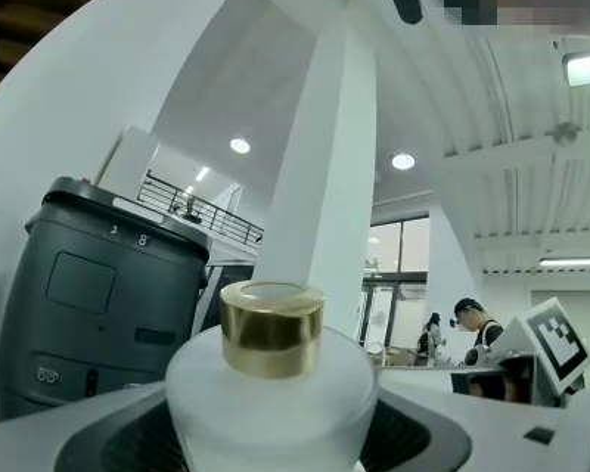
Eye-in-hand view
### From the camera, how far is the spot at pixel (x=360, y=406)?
Approximately 6.9 cm

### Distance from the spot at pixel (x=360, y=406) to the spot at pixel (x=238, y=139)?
Approximately 580.3 cm

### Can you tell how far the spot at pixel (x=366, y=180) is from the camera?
Approximately 67.3 cm

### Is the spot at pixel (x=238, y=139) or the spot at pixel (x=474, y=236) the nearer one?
The spot at pixel (x=474, y=236)

